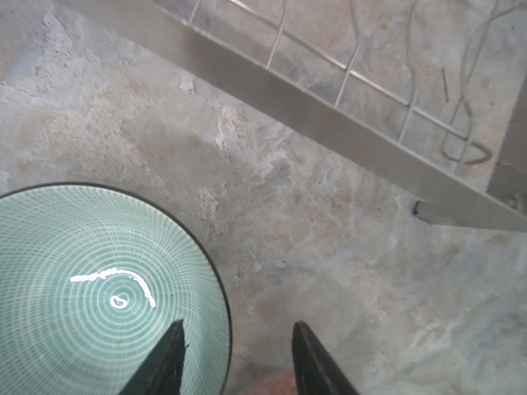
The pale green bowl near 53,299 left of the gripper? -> Yes.
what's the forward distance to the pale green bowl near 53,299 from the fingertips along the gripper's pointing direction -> Something like 2.4 centimeters.
